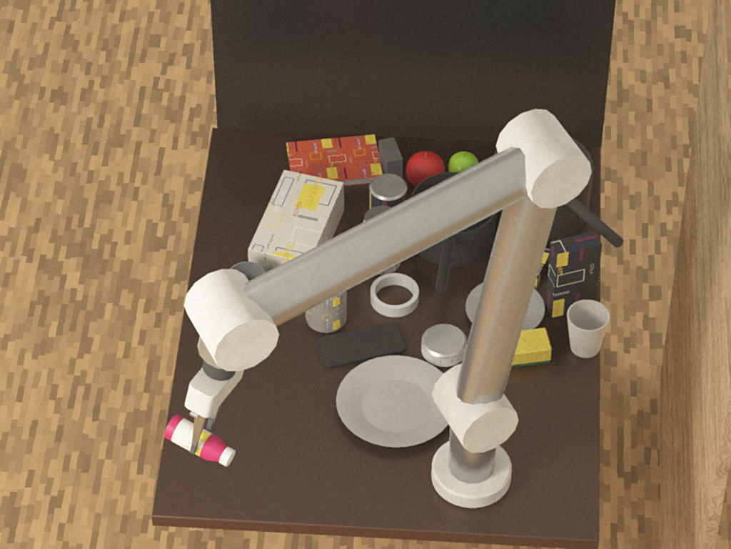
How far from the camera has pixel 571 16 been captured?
5.140 metres

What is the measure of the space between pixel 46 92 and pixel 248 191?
1.461m

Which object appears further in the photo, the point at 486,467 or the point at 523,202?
the point at 486,467

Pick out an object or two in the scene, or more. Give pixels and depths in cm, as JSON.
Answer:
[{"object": "cup", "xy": [587, 327], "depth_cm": 483.1}, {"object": "bottle", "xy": [205, 442], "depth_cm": 416.6}]

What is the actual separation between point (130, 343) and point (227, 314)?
195.7 cm

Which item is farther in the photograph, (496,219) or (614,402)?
(614,402)

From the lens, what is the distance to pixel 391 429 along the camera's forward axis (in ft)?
15.368

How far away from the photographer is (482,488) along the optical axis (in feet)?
14.934

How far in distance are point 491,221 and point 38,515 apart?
127.7 centimetres

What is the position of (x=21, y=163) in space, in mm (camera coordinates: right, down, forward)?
(-847, -273, 6250)

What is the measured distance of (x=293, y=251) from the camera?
4886mm

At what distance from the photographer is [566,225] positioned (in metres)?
5.002

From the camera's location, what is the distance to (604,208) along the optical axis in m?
6.150

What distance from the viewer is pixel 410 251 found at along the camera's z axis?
13.168 ft

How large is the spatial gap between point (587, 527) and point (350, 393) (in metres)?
0.521

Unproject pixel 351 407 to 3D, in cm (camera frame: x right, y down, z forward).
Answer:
(-2.6, 24.7, 471.1)

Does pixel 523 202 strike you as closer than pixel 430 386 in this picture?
Yes

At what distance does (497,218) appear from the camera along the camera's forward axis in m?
5.048
